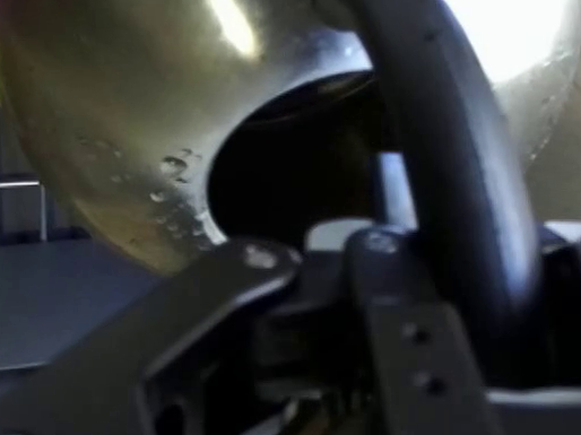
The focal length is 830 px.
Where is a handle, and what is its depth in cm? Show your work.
Position in the image: (462, 159)
Edges: (406, 165), (506, 123)
Span in pixels = √((506 - 406)² + (165 - 123)²) = 108 px
Real span ≈ 1.5 cm
Depth = focal length × real span / span in pixels = 830 × 1.5 / 108 = 11.5 cm
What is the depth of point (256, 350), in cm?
11.4
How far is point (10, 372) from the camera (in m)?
0.45
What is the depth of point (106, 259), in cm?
51.2
